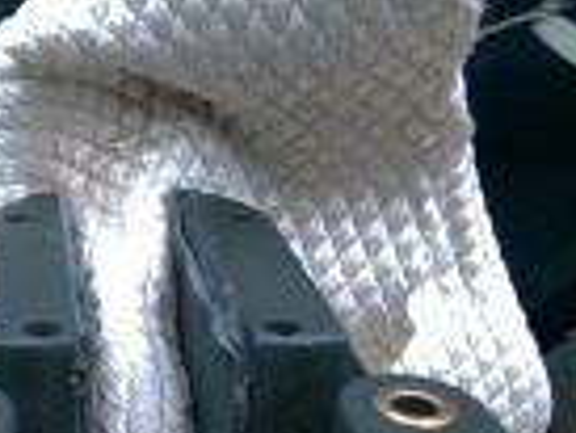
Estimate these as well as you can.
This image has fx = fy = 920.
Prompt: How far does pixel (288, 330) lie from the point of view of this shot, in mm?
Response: Roughly 83 mm

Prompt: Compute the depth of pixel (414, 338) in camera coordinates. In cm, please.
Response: Roughly 11.8 cm

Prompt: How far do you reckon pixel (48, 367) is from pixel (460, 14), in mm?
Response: Roughly 63 mm

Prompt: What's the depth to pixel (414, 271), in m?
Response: Roughly 0.119 m

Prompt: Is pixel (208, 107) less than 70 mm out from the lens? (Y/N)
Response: N

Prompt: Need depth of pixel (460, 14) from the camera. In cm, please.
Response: Roughly 11.1 cm

